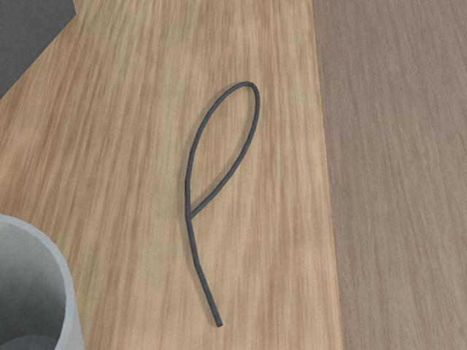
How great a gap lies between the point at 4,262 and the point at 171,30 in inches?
10.25

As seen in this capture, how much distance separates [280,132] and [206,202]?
0.079 m

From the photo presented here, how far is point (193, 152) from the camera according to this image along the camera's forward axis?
1.232ft

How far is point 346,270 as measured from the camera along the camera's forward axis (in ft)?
3.749

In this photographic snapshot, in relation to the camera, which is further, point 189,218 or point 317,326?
point 189,218

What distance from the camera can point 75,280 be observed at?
32.4 centimetres

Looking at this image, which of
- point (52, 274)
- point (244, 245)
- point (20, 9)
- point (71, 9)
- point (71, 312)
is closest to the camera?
point (71, 312)

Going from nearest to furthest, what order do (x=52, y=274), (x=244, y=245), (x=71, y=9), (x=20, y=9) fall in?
1. (x=52, y=274)
2. (x=244, y=245)
3. (x=20, y=9)
4. (x=71, y=9)

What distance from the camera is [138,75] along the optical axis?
1.380ft

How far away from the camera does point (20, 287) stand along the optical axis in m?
0.265

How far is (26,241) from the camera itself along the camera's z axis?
9.12 inches

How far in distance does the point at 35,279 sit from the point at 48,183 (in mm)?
119

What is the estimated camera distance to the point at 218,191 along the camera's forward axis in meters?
0.359

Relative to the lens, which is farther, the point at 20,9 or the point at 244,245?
the point at 20,9

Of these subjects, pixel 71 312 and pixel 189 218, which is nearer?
pixel 71 312

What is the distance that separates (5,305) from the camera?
27.6 centimetres

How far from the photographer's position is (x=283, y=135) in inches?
15.36

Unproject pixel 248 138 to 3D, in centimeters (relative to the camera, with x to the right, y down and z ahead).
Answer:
(1.0, -2.5, 38.4)

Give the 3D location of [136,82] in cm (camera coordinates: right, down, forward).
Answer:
(-7.2, -7.0, 41.7)

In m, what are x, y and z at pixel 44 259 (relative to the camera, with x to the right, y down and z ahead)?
(-0.079, 0.036, 0.233)

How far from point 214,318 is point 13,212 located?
0.476 ft

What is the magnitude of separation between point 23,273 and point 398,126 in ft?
4.057

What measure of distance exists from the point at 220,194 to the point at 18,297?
0.139 m
